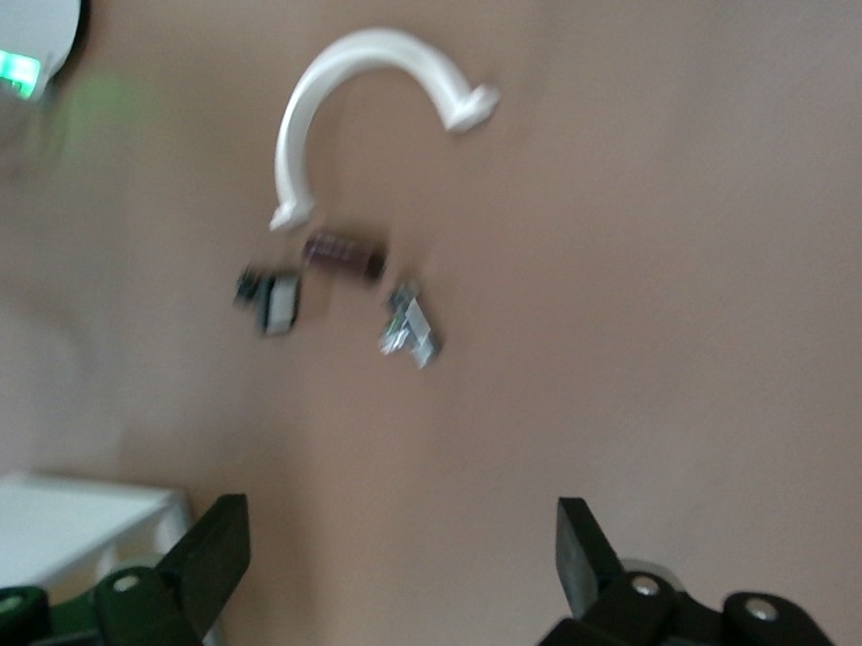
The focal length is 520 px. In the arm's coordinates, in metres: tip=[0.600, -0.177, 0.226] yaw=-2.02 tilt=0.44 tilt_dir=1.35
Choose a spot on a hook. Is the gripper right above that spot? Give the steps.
Hook: pixel (367, 50)
Where the gripper would land: (557, 359)
Offset right in the picture ≈ -0.136 m
Offset up in the picture ≈ 0.221 m
Picture right, in the arm's axes = (cos(yaw), sin(yaw)) = (cos(-2.02), sin(-2.02)) = (-0.434, -0.901)
Picture up, in the arm's axes = (-sin(yaw), cos(yaw)) = (0.901, -0.434)
Move = offset right * picture right + offset up * picture up = -0.136 * (-0.434, -0.901) + 0.221 * (0.901, -0.434) = (0.258, 0.027) m
New position = tip + move = (0.600, -0.177) + (0.258, 0.027) = (0.858, -0.150) m
Length of the move = sqrt(0.258^2 + 0.027^2) = 0.259 m
Lined up (within 0.02 m)? 0.259 >= 0.02, so no
